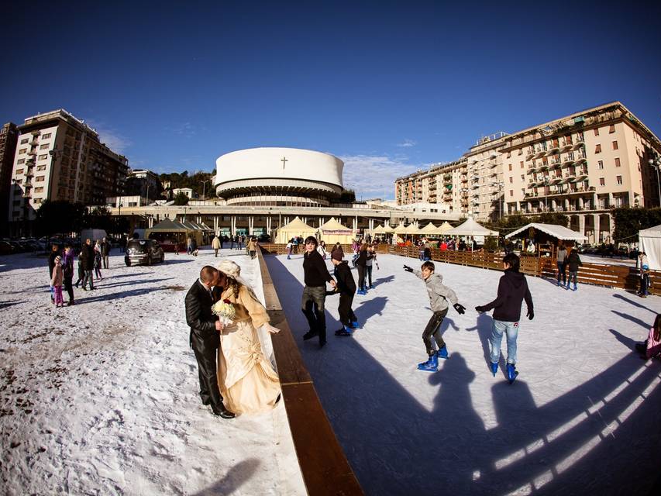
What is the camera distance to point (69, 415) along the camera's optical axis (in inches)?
123

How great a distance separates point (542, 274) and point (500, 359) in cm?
1112

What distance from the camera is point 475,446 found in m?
2.68

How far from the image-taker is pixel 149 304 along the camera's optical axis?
772cm

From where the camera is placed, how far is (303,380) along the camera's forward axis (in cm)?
267

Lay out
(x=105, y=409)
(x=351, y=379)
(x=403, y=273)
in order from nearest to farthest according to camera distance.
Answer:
(x=105, y=409)
(x=351, y=379)
(x=403, y=273)

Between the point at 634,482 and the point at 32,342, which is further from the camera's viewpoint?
the point at 32,342

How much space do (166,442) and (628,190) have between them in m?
54.7

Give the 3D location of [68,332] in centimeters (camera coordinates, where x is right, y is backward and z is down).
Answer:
(-446, -557, 145)

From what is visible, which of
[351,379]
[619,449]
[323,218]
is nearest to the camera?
[619,449]

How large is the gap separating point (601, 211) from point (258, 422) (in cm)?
5418

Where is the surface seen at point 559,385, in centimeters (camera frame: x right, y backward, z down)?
(287, -372, 172)

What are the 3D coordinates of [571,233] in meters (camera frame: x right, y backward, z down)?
(13.78, -16.91, -0.82)

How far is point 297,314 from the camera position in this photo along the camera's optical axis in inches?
283

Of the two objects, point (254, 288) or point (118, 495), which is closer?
point (118, 495)

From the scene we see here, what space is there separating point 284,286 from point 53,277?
588 cm

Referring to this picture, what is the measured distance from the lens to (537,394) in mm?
3513

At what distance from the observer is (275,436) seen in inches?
110

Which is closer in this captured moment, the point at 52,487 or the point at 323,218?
the point at 52,487

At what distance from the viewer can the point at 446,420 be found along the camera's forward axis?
10.1 ft

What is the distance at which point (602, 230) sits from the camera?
4141 centimetres

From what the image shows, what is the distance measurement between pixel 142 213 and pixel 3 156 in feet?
150

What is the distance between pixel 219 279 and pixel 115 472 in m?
1.57
